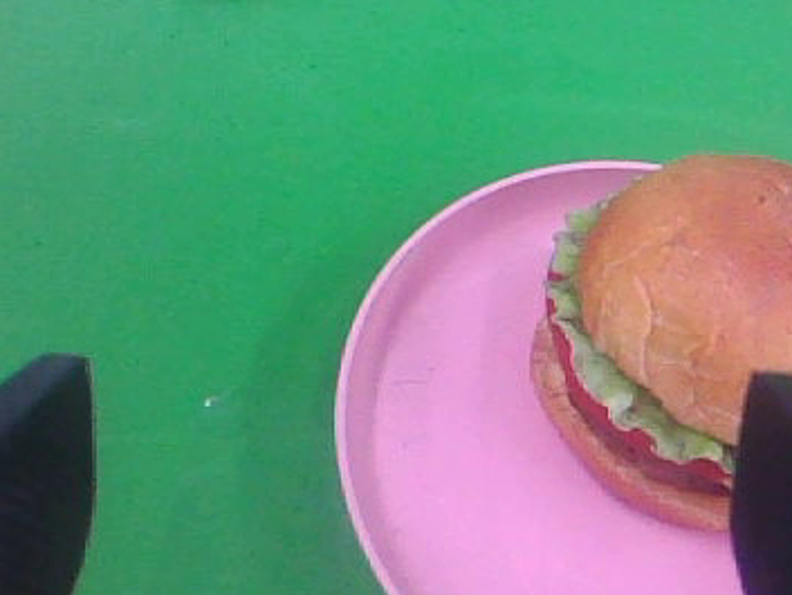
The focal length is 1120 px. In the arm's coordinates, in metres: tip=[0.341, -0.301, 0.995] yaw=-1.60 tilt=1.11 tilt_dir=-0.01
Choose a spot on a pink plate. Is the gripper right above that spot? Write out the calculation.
Pink plate: at (447, 463)
Going straight down, the gripper lands: below the image
Error right in the image: about 0.004 m
Error up in the image: about 0.120 m
Image right, in the arm's axes = (cos(yaw), sin(yaw)) = (cos(-1.60), sin(-1.60)) = (-0.029, -1.000)
Image up, in the arm's axes = (-sin(yaw), cos(yaw)) = (1.000, -0.029)
Move = error right * image right + error up * image up = 0.004 * (-0.029, -1.000) + 0.120 * (1.000, -0.029) = (0.120, -0.007) m
New position = tip + move = (0.341, -0.301) + (0.120, -0.007) = (0.461, -0.308) m
Distance to move = sqrt(0.120^2 + (-0.007)^2) = 0.120 m
Lined up (within 0.02 m)? 0.120 >= 0.02, so no
